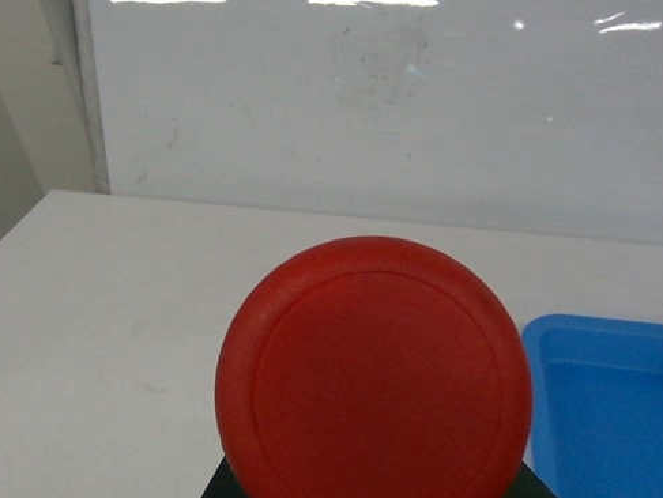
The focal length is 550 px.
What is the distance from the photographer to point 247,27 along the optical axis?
56.9 centimetres

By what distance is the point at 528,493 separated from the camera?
7.2 centimetres

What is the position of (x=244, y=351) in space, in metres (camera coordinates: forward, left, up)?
(0.064, 0.010, -0.012)

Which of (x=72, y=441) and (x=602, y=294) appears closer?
(x=72, y=441)

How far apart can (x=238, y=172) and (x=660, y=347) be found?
0.445 metres

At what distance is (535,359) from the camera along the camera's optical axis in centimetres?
39.7

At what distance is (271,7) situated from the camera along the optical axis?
556mm

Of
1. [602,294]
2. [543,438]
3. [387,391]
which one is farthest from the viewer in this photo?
[602,294]

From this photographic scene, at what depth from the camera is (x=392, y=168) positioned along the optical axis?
60.1 cm

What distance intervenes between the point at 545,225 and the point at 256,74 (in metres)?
0.346

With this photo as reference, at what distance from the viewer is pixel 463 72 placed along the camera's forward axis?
0.548 metres

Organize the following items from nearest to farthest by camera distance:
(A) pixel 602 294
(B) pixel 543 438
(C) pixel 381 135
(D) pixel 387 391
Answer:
(D) pixel 387 391
(B) pixel 543 438
(A) pixel 602 294
(C) pixel 381 135

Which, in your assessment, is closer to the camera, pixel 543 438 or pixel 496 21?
pixel 543 438

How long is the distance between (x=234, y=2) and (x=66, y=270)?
320 millimetres

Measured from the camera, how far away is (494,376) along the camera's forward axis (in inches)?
2.50

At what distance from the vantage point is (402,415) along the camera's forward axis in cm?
6.2

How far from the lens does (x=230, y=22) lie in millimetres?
569

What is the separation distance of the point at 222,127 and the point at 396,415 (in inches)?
23.28

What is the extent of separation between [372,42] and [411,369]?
535 millimetres

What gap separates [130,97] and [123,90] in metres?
0.010

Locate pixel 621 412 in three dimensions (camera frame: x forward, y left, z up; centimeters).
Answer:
(39.6, -20.7, -11.8)

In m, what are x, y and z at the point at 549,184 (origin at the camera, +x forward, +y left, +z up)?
(0.579, -0.223, 0.066)

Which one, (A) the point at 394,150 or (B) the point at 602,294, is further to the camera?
(A) the point at 394,150
